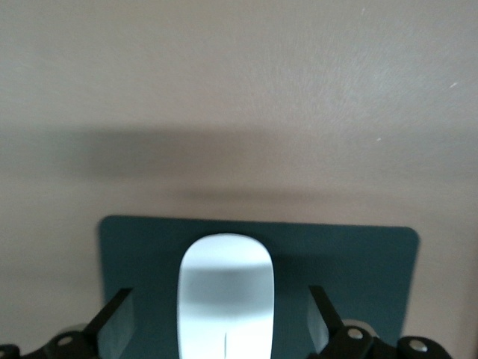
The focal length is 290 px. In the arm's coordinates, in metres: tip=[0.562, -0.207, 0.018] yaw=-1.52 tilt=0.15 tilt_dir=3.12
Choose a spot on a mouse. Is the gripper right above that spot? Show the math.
Mouse: at (224, 292)
Where the gripper would land: (224, 279)
Offset right in the image: about 0.000 m
Offset up in the image: about -0.008 m
Image right, in the arm's axes = (cos(yaw), sin(yaw)) = (cos(-1.52), sin(-1.52)) = (0.051, -0.999)
Image up, in the arm's axes = (-sin(yaw), cos(yaw)) = (0.999, 0.051)
Move = offset right * image right + offset up * image up = 0.000 * (0.051, -0.999) + (-0.008) * (0.999, 0.051) = (-0.008, 0.000) m
Target = tip + move = (0.562, -0.207) + (-0.008, 0.000) = (0.554, -0.207) m
Distance to move = sqrt((-0.008)^2 + 0.000^2) = 0.008 m
Lined up (within 0.02 m)? 0.008 < 0.02, so yes
